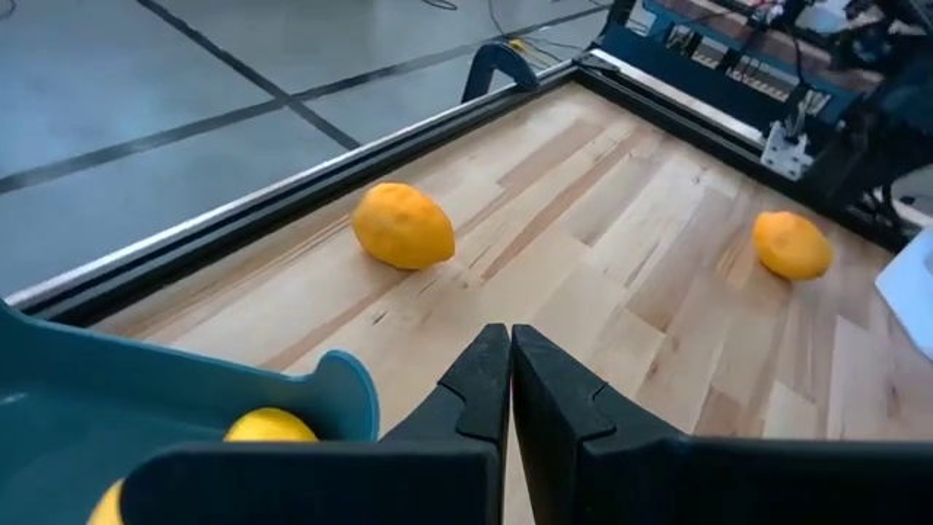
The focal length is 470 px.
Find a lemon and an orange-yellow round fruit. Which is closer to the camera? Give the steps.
Lemon: pixel (267, 425), depth ~ 20.7 cm
Orange-yellow round fruit: pixel (403, 228), depth ~ 32.4 cm
Comparison: 20.7 < 32.4
Closer: lemon
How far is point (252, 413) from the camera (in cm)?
21.4
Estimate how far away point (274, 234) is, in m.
0.35
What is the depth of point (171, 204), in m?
1.50
